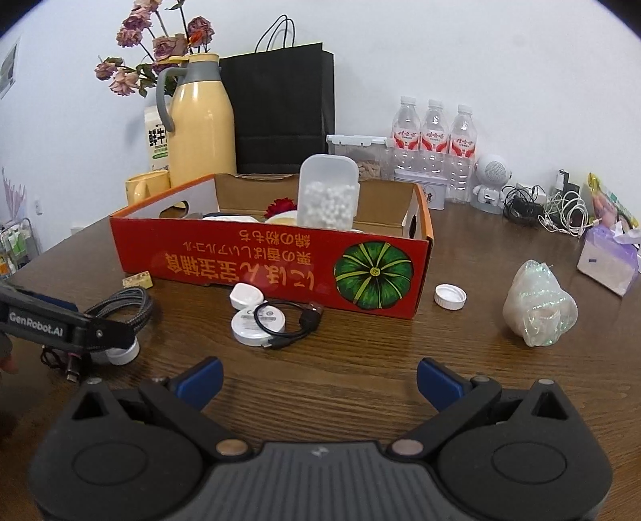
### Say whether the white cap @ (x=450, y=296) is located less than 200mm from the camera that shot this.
no

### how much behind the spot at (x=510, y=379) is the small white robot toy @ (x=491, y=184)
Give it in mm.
395

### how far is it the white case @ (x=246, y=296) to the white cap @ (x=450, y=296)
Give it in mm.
178

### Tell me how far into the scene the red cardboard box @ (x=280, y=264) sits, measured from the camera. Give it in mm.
236

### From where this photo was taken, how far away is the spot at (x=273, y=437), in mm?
137

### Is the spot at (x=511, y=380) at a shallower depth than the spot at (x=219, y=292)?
yes

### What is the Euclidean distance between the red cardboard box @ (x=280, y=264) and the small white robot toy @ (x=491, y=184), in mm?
546

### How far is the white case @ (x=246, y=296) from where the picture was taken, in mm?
237

